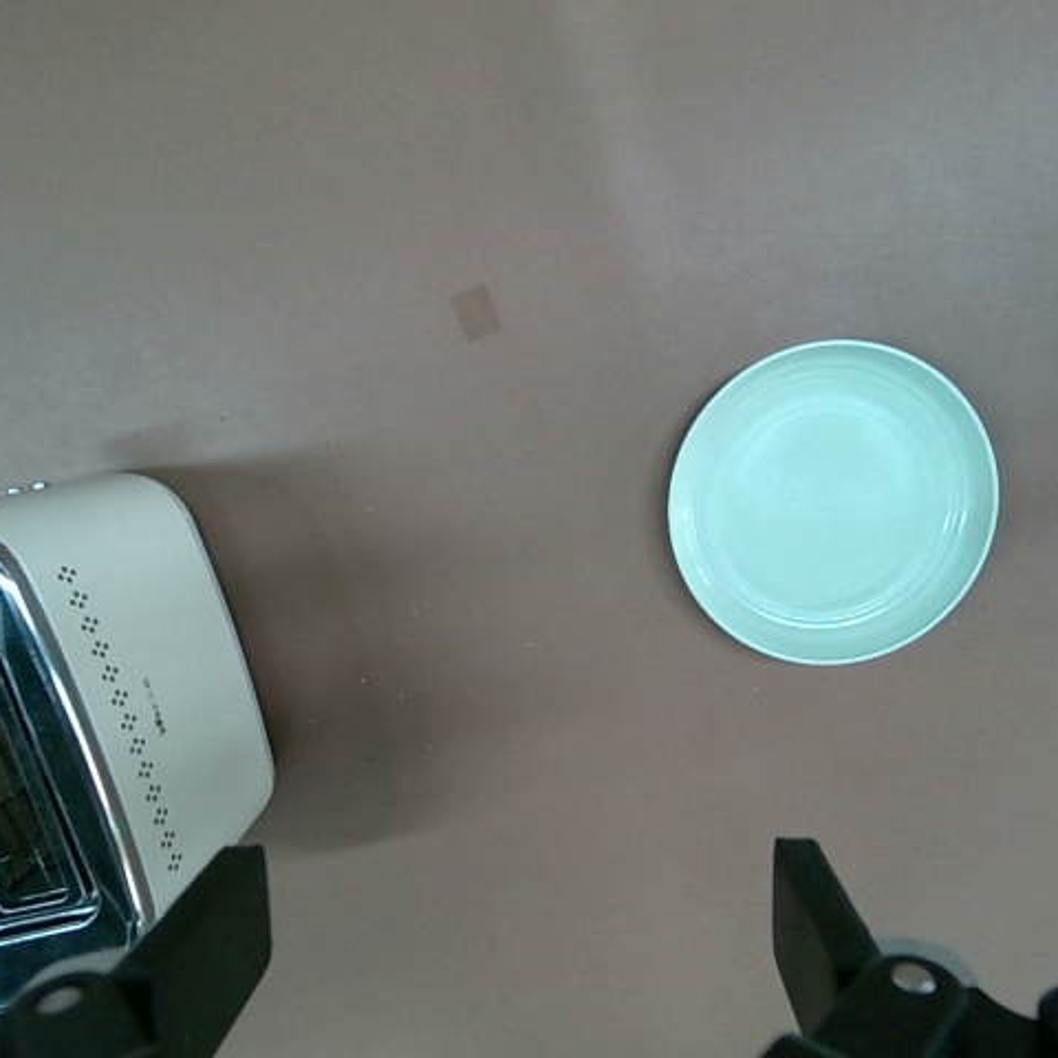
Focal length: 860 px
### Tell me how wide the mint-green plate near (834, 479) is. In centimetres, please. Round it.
Something like 20 cm.

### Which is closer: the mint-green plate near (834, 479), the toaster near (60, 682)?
The toaster.

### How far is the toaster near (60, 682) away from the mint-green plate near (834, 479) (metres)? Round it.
roughly 0.43 m

